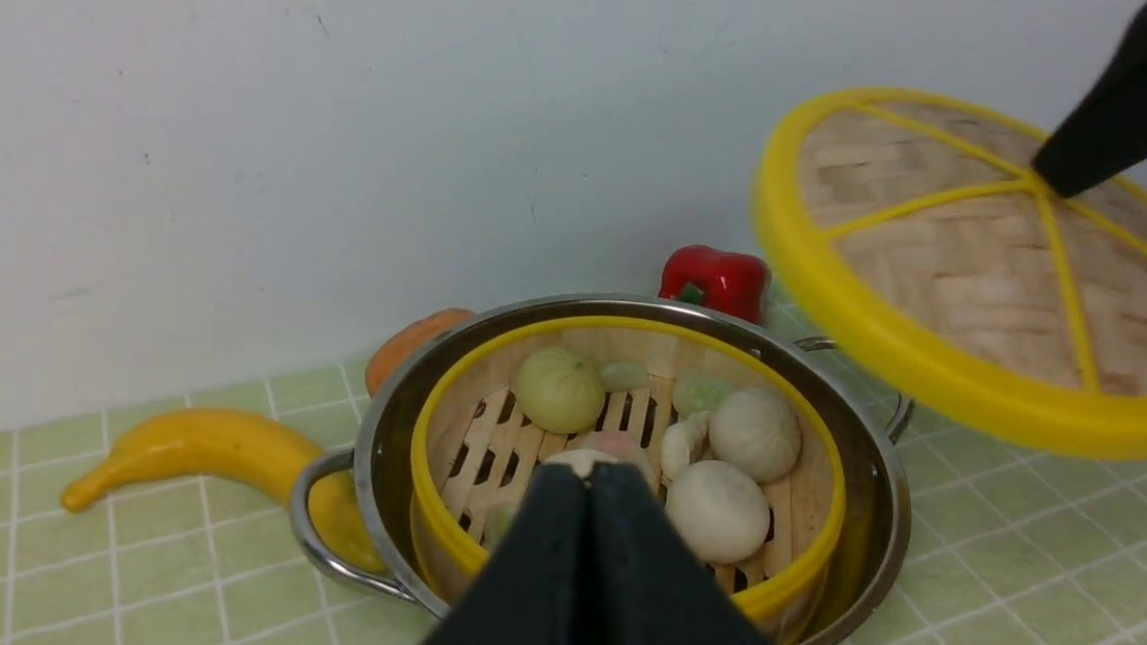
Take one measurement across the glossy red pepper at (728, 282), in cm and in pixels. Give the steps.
True span ≈ 7.1 cm
Endpoints: (665, 265), (765, 293)
Apparent span = √((765 − 665)² + (293 − 265)²) = 104 px
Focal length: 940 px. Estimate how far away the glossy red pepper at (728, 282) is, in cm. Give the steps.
Distance = focal length × true span ÷ apparent span = 940 × 7.1 ÷ 104 = 64.2 cm
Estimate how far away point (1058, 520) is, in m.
0.536
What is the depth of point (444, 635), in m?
0.078
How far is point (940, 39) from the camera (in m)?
0.681
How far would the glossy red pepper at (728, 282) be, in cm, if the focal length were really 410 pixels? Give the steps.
Distance = focal length × true span ÷ apparent span = 410 × 7.1 ÷ 104 = 28.0 cm
